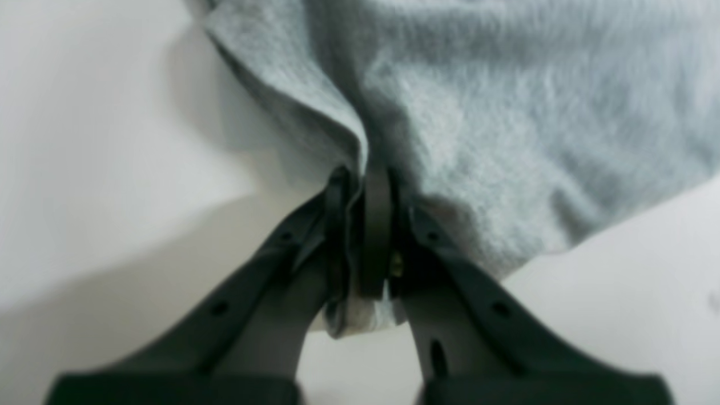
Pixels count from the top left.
Prompt: Q: distance between pixel 223,123 and pixel 312,31 (cm)?
Response: Roughly 4.4 cm

Prompt: Q: distance between pixel 597,307 and pixel 619,275 (cm)?
Response: Roughly 1.6 cm

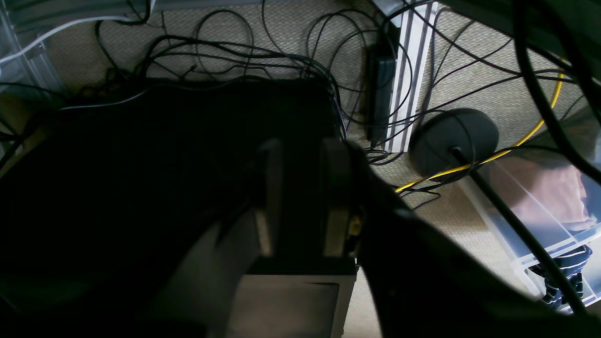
Prompt: Q: distance between pixel 466,221 and pixel 464,100 (cm)?
Response: Roughly 39.4 cm

Prompt: Q: distance between pixel 286,277 and pixel 333,272 (cm)?
Response: Roughly 4.3 cm

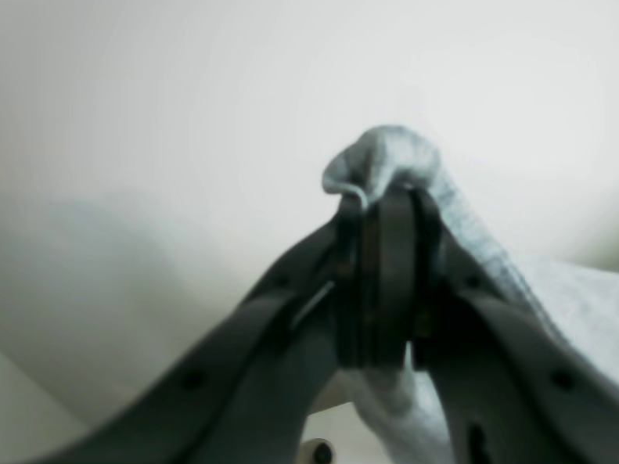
Prompt: Q: distance between pixel 62,98 and pixel 29,329 (cm)?
Response: Roughly 33.9 cm

Prompt: Q: distance between pixel 127,249 and pixel 298,108 (cm)?
Response: Roughly 28.6 cm

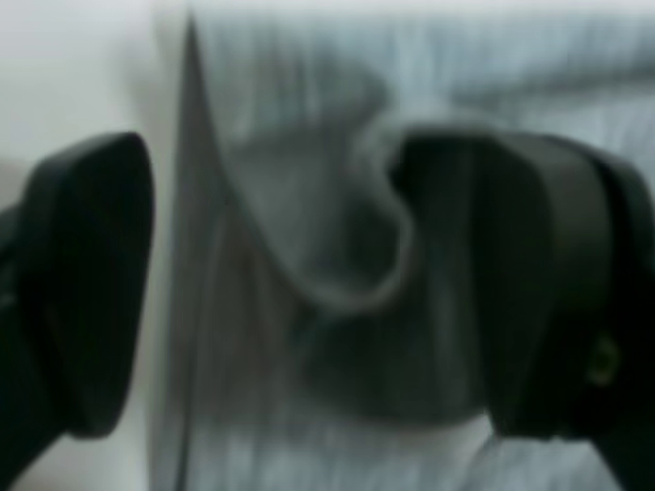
Prompt: Q: distance between pixel 345,405 and pixel 235,230 (cm)?
Response: Roughly 4.1 cm

Prompt: Q: distance between pixel 77,270 and pixel 381,355 (cm)?
Response: Roughly 6.9 cm

